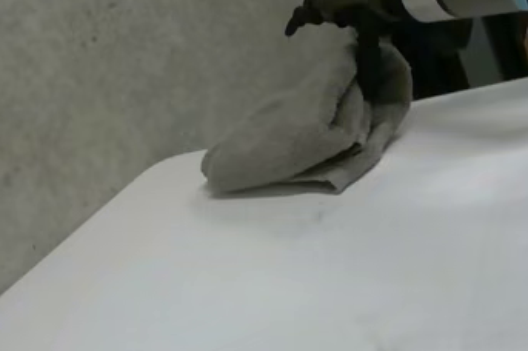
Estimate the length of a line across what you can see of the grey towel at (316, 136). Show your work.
True size ≈ 21.7 cm
Edge pixels: (246, 189), (408, 68)
Size in pixels = √((408 - 246)² + (189 - 68)²) = 202 px
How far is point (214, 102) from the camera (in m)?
1.105
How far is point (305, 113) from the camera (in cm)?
62.5
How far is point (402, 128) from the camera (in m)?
0.655
